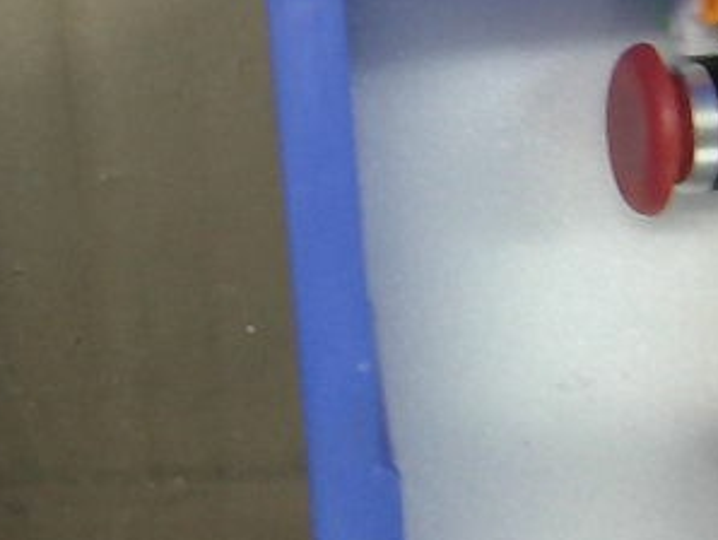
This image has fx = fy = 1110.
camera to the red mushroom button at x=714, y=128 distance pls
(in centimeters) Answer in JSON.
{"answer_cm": 24.8}

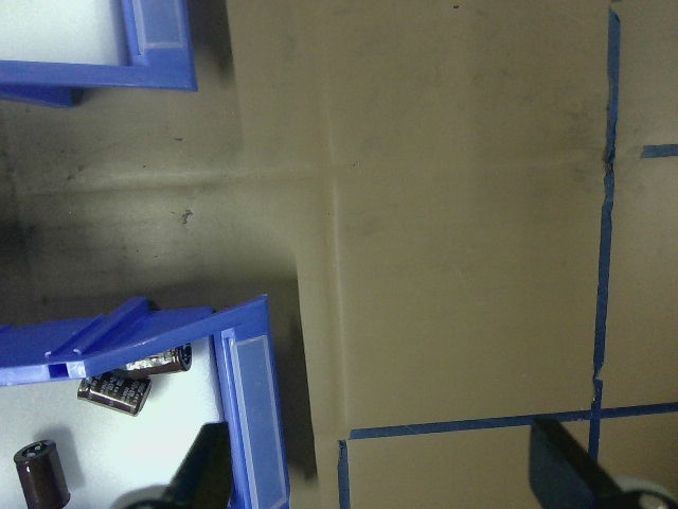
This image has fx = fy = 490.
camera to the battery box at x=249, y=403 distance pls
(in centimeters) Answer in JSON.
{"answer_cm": 35.4}

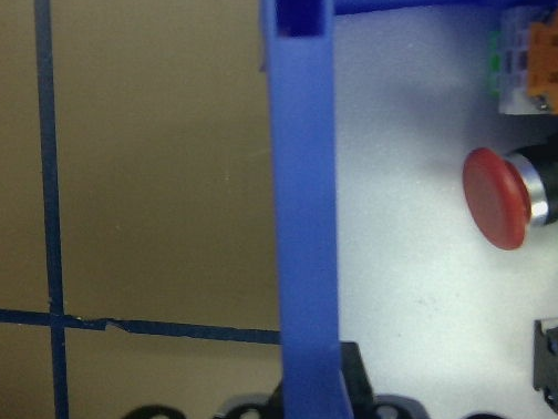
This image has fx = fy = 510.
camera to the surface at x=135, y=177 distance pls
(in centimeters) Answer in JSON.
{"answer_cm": 33.0}

